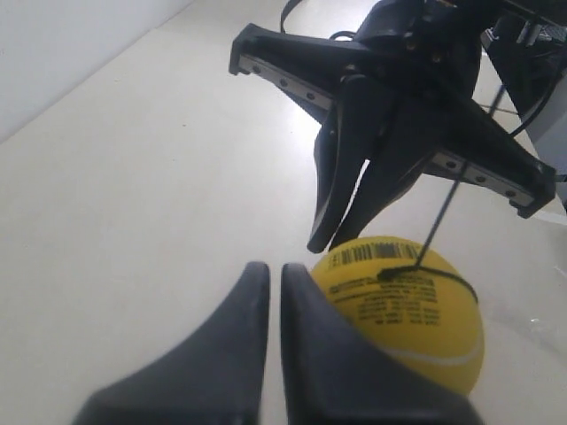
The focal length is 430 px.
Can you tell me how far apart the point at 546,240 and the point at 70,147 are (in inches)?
21.86

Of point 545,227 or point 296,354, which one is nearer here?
point 296,354

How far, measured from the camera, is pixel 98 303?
0.365 m

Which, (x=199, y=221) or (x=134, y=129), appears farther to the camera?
(x=134, y=129)

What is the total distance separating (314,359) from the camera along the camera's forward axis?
0.067 m

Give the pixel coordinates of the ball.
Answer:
(403, 305)

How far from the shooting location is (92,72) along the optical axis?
0.632 m

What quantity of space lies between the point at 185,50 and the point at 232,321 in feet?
2.410

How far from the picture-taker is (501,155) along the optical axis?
0.203m

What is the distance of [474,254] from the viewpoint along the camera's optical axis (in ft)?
1.528

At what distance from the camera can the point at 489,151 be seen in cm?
20.3

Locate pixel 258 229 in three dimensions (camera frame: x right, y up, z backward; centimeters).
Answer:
(-2.5, -3.8, -45.1)

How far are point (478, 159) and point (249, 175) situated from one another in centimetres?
33.8

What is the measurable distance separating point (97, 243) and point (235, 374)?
1.268 ft

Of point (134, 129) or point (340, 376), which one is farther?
point (134, 129)

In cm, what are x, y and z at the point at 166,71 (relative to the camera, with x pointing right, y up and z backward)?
(-18.0, 19.0, -68.3)

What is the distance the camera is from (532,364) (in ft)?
1.225

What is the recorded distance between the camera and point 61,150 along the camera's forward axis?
50.5 cm
